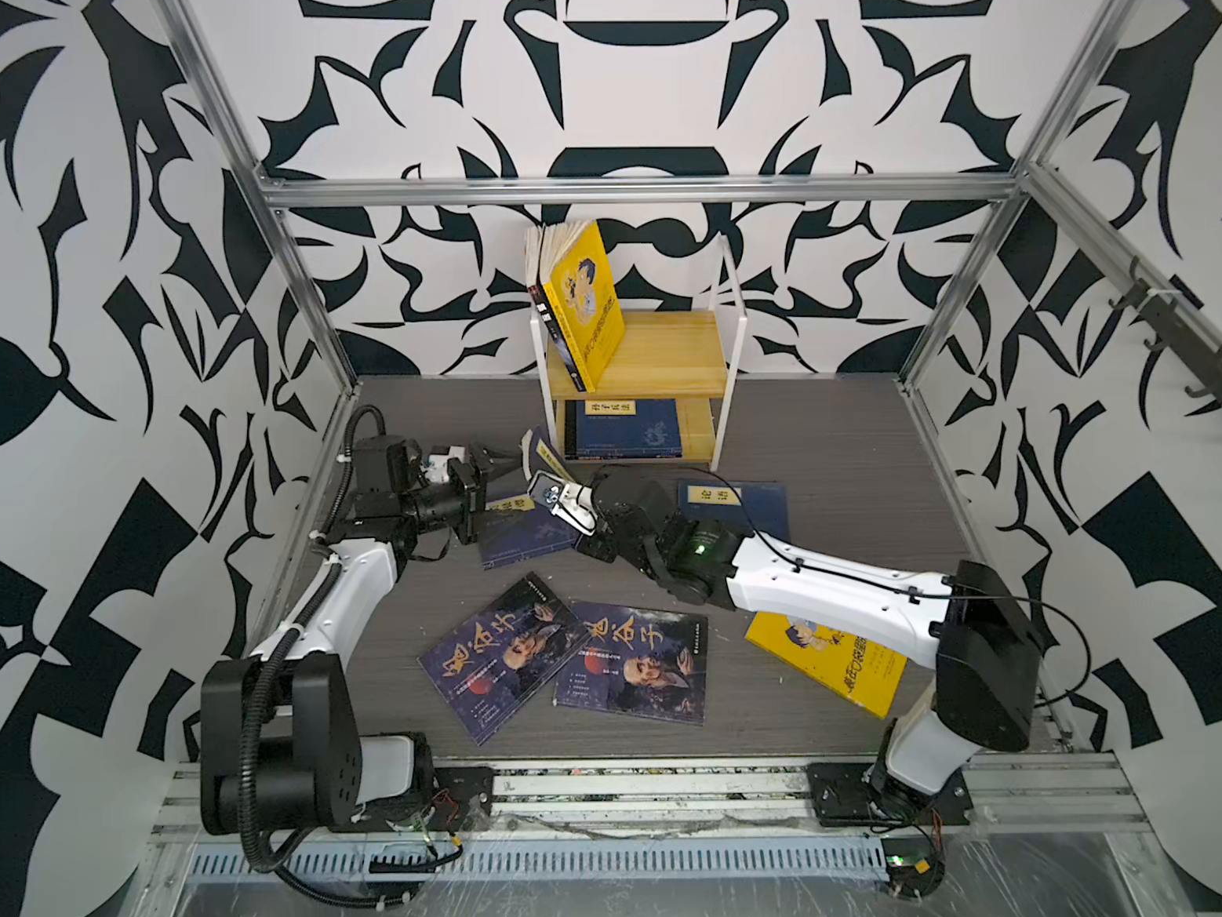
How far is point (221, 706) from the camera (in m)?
0.423
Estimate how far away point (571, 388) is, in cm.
92.7
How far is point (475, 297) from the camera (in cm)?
114.3
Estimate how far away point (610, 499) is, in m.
0.590
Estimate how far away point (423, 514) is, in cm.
72.2
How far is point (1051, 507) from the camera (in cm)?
89.7
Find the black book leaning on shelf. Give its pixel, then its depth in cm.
(539, 292), 78.4 cm
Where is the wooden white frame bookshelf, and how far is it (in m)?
(665, 391), 0.942 m
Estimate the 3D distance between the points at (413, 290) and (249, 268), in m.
0.270
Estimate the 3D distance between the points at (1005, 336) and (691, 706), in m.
0.801
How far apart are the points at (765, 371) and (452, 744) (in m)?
0.926
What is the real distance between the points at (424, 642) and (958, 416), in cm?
104.1
